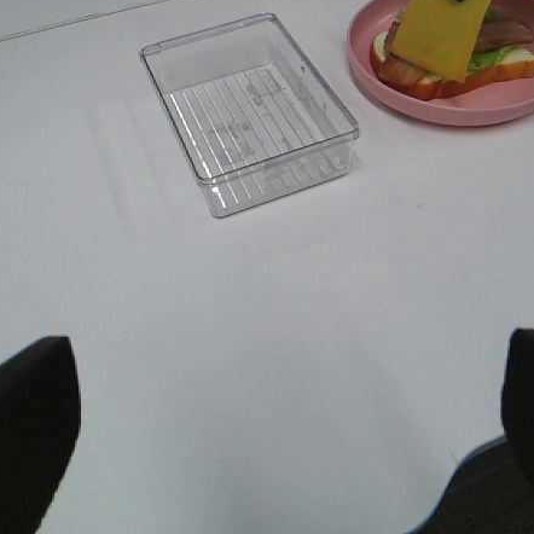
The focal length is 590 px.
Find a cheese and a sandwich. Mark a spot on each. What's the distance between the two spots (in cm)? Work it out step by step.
Cheese: at (440, 27), depth ≈ 51.1 cm
Sandwich: at (501, 57), depth ≈ 54.6 cm
Difference across the image ≈ 6.7 cm
Depth difference = 54.6 − 51.1 = 3.5 cm
Distance = √(difference across the image² + depth difference²) = √(6.7² + 3.5²) = 7.6 cm
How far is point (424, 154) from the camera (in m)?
0.51
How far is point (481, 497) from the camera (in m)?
1.03
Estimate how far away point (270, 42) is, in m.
0.58
